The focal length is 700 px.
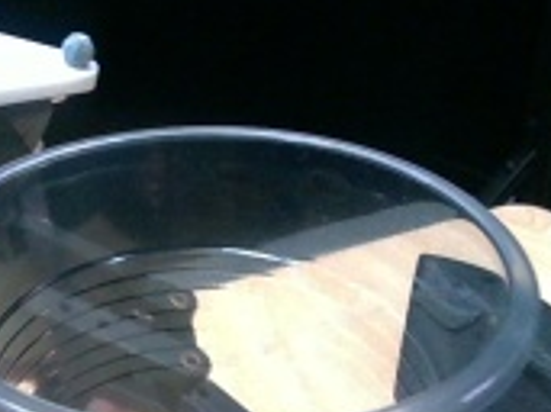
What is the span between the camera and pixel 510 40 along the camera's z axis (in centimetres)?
132.9

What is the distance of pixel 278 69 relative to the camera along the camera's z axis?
1050 mm

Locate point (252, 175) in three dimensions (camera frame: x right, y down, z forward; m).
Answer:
(-0.004, -0.005, 0.112)

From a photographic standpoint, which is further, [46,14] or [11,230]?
[46,14]

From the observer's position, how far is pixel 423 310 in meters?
0.095

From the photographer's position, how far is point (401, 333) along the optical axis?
0.323ft

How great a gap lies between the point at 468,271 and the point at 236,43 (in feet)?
3.074

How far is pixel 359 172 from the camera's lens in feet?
0.338

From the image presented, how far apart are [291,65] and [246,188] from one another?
0.970 meters

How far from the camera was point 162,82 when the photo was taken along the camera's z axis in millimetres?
945

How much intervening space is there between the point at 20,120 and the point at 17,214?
0.072 metres

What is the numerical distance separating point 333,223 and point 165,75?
87.1 centimetres

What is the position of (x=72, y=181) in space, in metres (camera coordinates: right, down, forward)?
(-0.030, -0.004, 0.101)

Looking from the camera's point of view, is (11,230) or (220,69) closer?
(11,230)

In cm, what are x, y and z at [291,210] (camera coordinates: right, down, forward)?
(0.2, 0.1, 11.0)

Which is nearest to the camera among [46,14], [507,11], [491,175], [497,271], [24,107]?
[497,271]

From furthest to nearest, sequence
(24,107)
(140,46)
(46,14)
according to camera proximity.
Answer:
1. (140,46)
2. (46,14)
3. (24,107)

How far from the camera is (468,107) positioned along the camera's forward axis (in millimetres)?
1332

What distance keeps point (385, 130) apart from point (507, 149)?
13.09 inches

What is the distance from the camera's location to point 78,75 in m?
0.147

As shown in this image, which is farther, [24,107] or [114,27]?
[114,27]

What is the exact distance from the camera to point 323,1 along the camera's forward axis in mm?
1056

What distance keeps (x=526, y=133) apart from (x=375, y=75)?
0.423m
